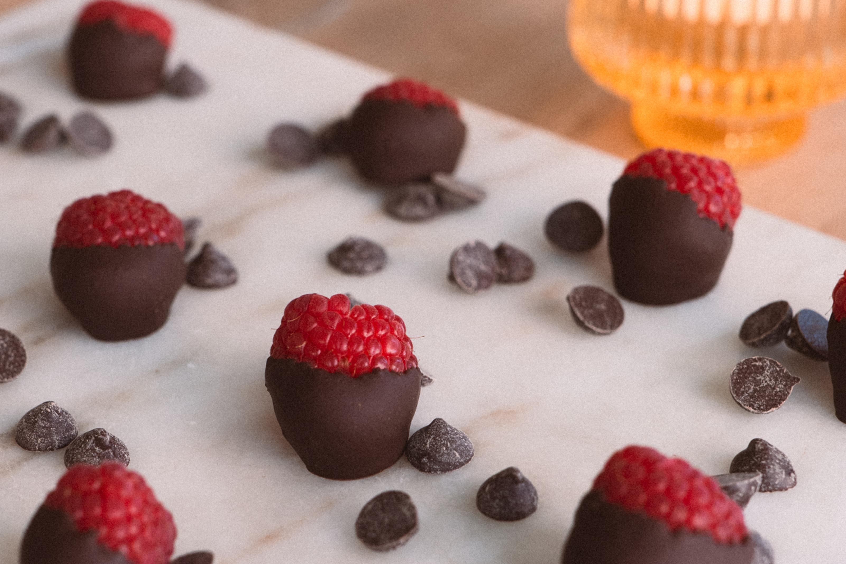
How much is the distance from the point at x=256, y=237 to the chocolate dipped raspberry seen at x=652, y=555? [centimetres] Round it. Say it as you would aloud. twelve centimetres
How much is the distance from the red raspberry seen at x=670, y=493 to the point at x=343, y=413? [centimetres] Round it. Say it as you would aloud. five centimetres
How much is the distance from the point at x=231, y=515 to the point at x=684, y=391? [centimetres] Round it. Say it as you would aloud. seven centimetres
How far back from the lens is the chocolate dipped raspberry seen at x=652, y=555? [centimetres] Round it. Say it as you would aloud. twenty-eight centimetres
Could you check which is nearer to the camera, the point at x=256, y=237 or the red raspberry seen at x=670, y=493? the red raspberry seen at x=670, y=493
